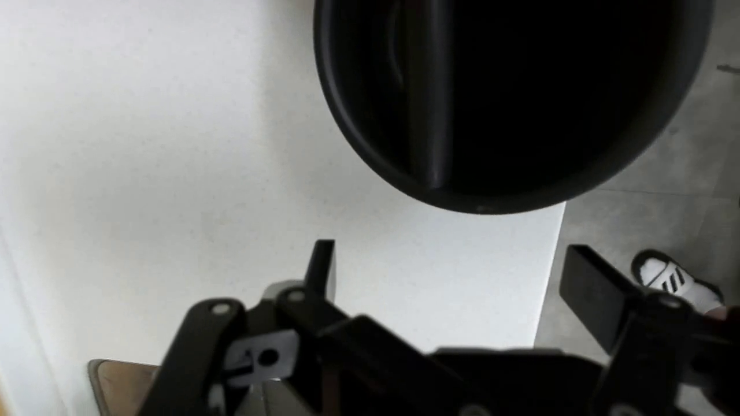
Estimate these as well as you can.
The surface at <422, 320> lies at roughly 44.8 cm from the camera.
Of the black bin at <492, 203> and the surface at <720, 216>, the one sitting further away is the surface at <720, 216>.
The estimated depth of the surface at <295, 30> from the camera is 35.3 cm.
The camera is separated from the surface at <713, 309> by 127.2 cm.
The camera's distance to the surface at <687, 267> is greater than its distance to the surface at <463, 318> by 89.9 cm.
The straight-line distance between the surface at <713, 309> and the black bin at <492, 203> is 144.5 cm.
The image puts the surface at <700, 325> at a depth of 11.2 cm.
